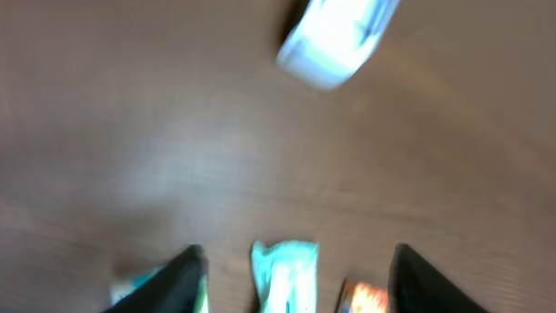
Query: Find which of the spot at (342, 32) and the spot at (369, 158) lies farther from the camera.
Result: spot at (369, 158)
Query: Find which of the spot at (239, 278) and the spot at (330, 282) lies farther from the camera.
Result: spot at (330, 282)
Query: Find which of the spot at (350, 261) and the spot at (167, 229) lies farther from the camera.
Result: spot at (350, 261)
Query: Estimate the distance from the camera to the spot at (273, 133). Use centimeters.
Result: 35.5
